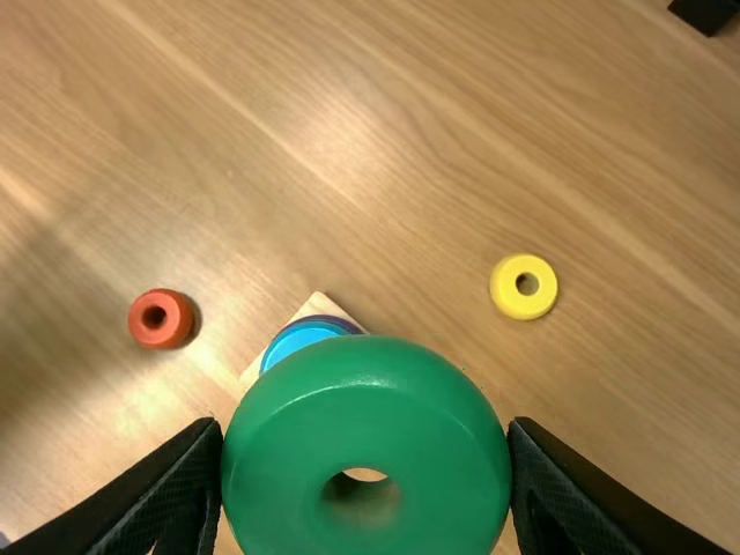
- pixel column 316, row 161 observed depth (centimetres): 35.2
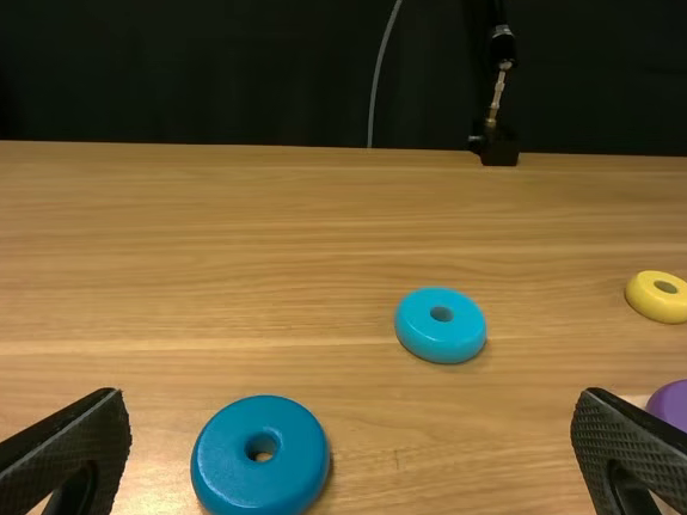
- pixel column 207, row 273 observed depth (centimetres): 37.0
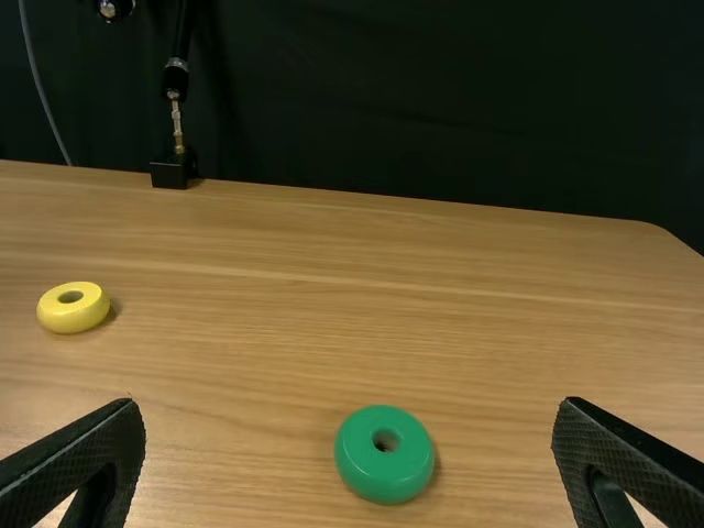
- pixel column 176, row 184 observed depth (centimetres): 56.7
